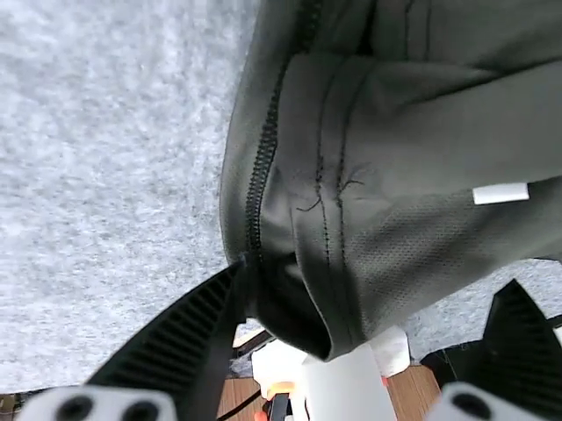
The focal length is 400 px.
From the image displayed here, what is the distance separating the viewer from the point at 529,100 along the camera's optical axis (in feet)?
0.32

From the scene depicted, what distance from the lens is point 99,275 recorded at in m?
0.18

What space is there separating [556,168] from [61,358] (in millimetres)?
253

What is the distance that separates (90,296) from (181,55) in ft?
0.43

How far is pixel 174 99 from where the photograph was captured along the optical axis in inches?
4.83

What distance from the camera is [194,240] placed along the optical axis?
0.564ft

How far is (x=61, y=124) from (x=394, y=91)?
0.10 meters

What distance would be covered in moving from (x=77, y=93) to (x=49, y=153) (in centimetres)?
2.6

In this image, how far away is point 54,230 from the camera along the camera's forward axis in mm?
156

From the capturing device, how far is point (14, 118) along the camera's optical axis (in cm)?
12.0

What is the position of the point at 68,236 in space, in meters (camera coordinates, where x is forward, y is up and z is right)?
(0.159, -0.012, -0.081)

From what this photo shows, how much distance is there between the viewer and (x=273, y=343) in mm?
251

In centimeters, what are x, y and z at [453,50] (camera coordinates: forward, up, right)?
(11.2, 4.4, 5.1)

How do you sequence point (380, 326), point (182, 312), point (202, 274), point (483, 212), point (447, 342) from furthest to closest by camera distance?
point (447, 342) > point (202, 274) > point (380, 326) > point (483, 212) > point (182, 312)

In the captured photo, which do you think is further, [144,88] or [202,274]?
[202,274]

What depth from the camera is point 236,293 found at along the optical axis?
11.5 cm

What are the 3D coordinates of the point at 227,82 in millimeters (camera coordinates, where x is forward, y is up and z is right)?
(121, 38, -13)

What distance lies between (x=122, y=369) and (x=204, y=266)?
104 millimetres

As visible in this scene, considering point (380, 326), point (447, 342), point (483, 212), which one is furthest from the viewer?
point (447, 342)

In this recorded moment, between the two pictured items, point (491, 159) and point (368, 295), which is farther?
point (368, 295)

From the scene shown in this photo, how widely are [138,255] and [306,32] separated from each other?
0.381 ft

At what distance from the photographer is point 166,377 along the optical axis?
84 mm

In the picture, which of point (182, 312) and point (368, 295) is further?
point (368, 295)
